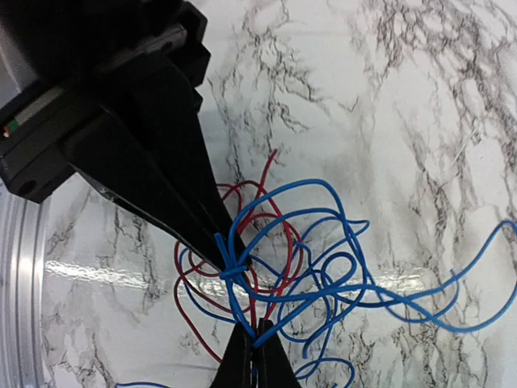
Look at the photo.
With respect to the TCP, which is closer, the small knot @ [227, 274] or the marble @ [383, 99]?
the small knot

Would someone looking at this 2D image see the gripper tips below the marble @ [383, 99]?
yes

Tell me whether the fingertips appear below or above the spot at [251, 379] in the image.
above

